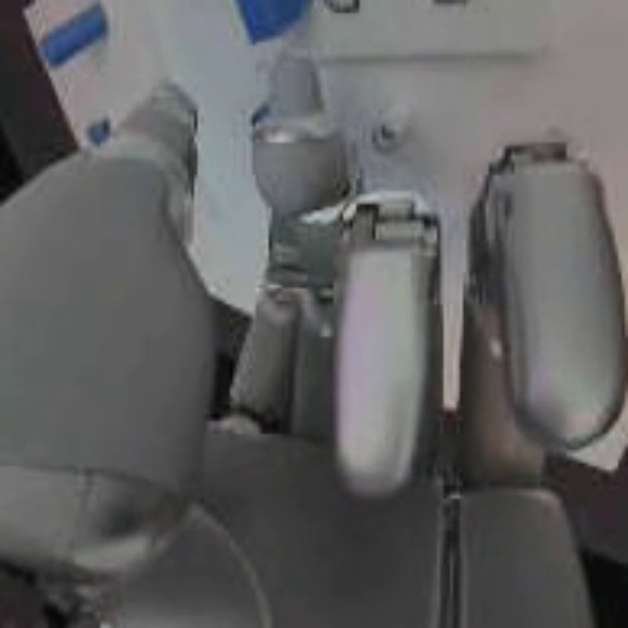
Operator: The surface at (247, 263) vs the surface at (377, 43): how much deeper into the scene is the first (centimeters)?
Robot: 14.6 cm
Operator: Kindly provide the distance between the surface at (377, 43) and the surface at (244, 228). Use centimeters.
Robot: 14.1 cm
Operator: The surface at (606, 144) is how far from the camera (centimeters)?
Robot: 11.7 cm
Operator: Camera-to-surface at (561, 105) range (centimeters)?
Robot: 11.8 cm
